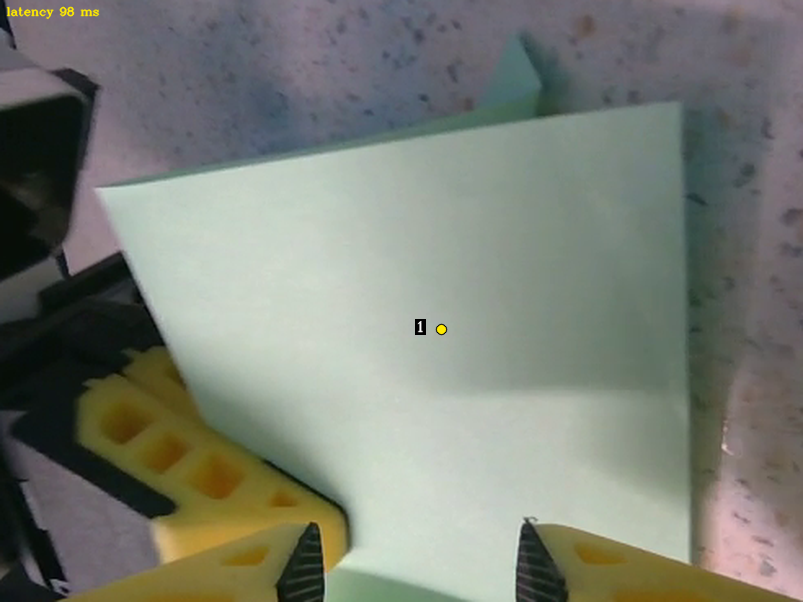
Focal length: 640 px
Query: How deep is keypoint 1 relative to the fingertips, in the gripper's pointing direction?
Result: 2.7 centimetres
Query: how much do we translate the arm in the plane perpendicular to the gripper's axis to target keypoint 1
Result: right: 0.4 centimetres, then up: 2.3 centimetres
